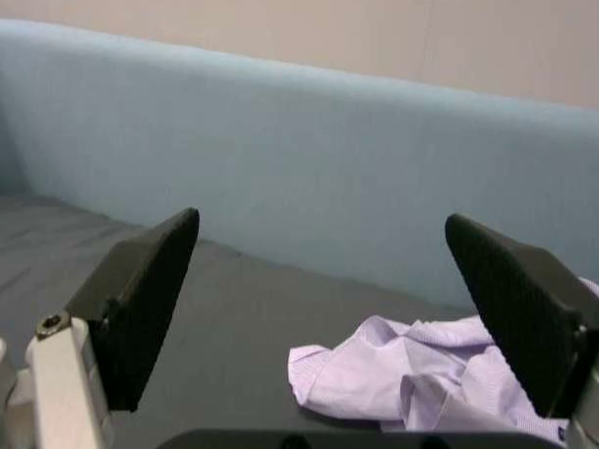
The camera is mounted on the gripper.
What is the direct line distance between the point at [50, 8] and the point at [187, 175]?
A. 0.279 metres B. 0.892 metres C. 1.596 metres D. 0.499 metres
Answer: D. 0.499 metres
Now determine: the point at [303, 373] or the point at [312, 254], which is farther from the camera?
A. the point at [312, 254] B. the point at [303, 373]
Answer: A. the point at [312, 254]
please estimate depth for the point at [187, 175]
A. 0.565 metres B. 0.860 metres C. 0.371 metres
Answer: B. 0.860 metres
